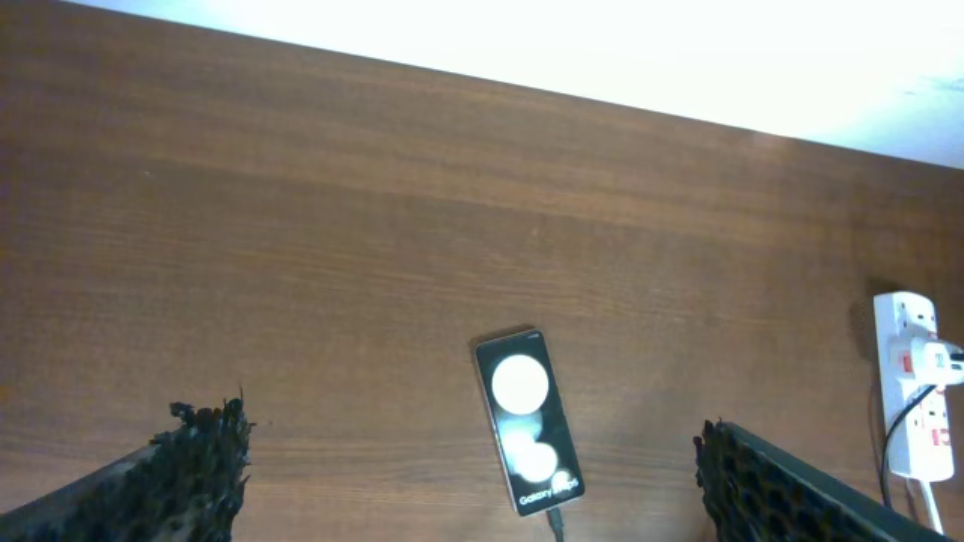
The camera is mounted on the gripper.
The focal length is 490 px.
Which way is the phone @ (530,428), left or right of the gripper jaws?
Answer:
right
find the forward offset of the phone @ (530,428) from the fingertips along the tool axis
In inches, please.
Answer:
about 11.2 in
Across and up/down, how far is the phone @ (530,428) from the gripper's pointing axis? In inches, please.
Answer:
1.8 in right; 10.6 in down
